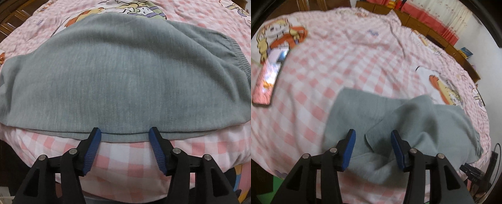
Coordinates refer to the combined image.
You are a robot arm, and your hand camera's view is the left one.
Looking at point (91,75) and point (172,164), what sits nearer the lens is point (172,164).
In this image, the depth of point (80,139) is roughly 11.2cm.
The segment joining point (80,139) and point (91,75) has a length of 7.4cm.
